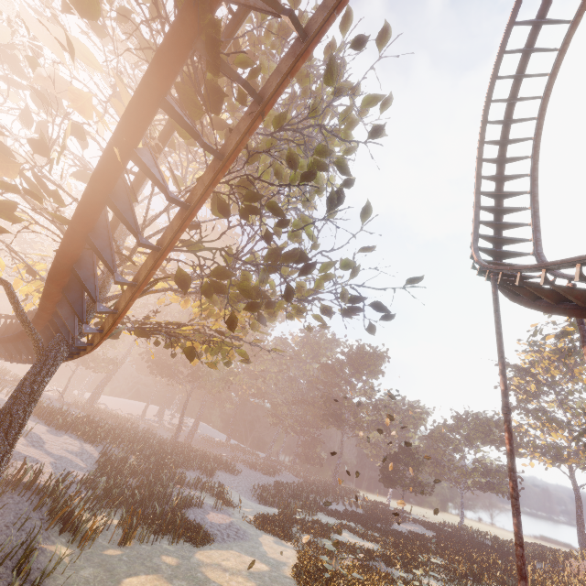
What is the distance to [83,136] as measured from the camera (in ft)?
16.7

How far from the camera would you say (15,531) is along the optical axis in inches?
417

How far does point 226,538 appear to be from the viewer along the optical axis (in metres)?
17.4

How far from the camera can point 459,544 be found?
99.9ft

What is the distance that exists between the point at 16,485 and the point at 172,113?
56.8 ft

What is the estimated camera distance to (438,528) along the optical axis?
37531 millimetres

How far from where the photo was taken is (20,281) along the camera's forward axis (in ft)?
39.1

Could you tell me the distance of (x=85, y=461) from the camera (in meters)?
22.0

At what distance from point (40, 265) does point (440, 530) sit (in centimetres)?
4829

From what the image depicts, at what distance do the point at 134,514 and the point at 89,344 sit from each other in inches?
589

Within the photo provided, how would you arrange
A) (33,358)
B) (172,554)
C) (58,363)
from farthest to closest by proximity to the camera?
1. (172,554)
2. (33,358)
3. (58,363)

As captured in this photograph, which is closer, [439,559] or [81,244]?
[81,244]

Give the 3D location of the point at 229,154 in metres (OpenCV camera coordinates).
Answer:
(-0.92, -2.01, 4.24)

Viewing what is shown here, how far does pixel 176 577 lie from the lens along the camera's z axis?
39.3ft

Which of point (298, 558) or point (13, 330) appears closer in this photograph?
point (13, 330)

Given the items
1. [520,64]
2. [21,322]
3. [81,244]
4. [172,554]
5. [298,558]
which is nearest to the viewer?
[81,244]

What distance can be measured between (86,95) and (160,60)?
1.08 metres

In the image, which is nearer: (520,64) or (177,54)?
(177,54)

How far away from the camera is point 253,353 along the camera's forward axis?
5584 centimetres

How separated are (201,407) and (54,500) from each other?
46527mm

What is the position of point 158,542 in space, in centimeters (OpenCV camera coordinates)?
(-672, 1251, 1469)

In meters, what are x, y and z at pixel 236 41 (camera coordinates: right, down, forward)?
(-1.22, -5.43, 6.33)

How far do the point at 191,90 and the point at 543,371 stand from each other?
6592cm
